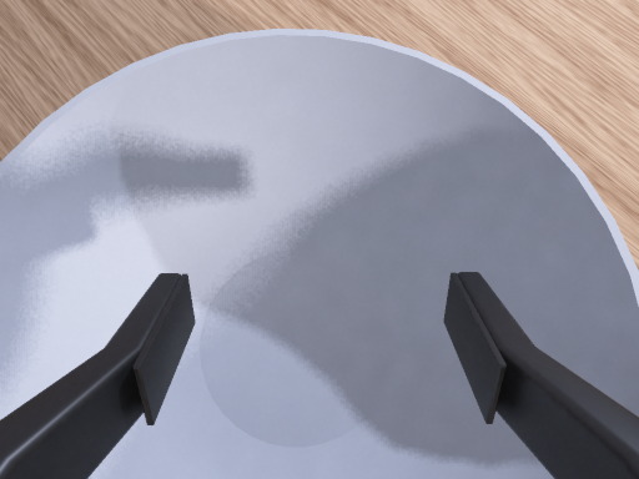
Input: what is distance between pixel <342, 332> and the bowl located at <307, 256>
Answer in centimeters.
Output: My estimate is 4 cm.
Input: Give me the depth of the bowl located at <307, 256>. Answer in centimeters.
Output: I'd say 19 cm.
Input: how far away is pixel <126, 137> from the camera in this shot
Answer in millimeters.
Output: Estimated at 157 mm.
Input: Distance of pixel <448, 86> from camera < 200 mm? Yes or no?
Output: Yes
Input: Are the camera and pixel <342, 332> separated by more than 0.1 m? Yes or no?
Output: Yes
